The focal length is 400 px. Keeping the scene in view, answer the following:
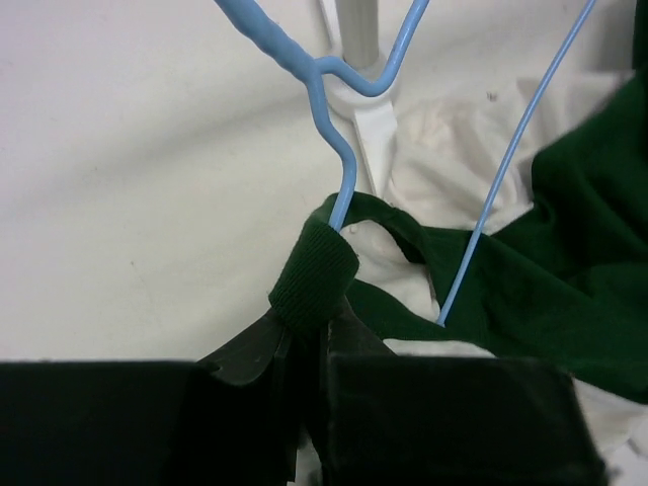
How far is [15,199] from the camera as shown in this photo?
361 millimetres

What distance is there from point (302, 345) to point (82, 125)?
35.8 cm

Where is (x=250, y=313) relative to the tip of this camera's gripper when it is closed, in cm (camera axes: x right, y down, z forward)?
(-5.3, 3.6, 16.0)

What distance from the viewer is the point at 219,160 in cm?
32.4

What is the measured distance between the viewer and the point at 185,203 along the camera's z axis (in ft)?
1.072

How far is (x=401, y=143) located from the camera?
11.02 inches

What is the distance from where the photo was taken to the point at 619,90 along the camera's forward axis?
0.728 ft

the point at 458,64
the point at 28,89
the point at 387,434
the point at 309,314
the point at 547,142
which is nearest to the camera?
the point at 387,434

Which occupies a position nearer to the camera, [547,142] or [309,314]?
[309,314]

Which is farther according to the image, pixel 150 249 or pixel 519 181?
pixel 150 249

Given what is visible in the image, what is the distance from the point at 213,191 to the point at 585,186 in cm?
26.0

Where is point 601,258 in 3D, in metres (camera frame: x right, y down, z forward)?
(0.146, 0.007, 0.203)

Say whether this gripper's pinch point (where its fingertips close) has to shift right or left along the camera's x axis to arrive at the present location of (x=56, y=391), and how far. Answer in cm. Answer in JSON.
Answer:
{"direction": "left", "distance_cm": 1.7}

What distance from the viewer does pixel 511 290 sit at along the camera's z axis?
8.13 inches

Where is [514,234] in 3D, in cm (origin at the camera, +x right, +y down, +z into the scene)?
(10.9, -0.7, 22.3)

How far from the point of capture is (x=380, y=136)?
0.929 ft

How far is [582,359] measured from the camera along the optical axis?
19.4 cm

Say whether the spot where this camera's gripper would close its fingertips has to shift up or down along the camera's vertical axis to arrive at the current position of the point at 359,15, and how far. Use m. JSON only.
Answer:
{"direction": "up", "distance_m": 0.140}

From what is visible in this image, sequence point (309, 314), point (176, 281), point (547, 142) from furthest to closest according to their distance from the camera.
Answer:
point (176, 281), point (547, 142), point (309, 314)

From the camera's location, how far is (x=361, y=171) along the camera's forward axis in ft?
0.981

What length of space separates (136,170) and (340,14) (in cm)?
22.3

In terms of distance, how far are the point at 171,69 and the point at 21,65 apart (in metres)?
0.162

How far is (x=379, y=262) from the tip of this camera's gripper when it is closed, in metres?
0.066

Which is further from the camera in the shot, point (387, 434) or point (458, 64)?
point (458, 64)

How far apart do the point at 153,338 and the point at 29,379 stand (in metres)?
0.320

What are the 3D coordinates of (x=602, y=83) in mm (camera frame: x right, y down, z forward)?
(168, -98, 231)

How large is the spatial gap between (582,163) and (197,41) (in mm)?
310
